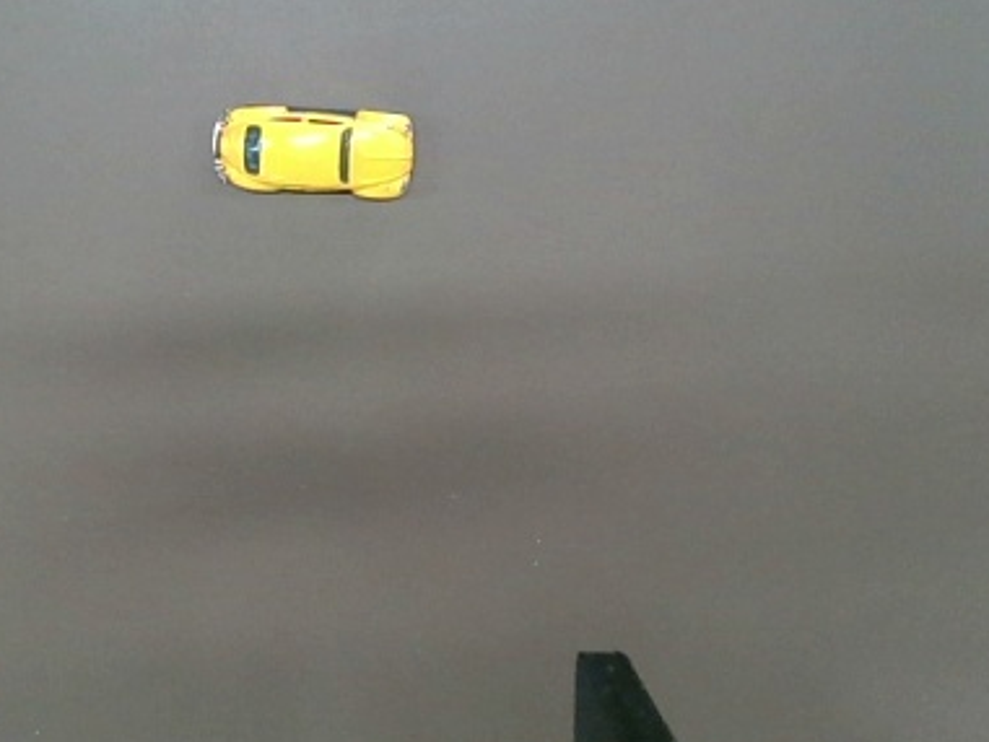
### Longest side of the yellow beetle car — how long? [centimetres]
approximately 11.0 centimeters

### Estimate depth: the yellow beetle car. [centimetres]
approximately 53.6 centimeters

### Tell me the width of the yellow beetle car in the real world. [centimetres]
approximately 4.3 centimeters

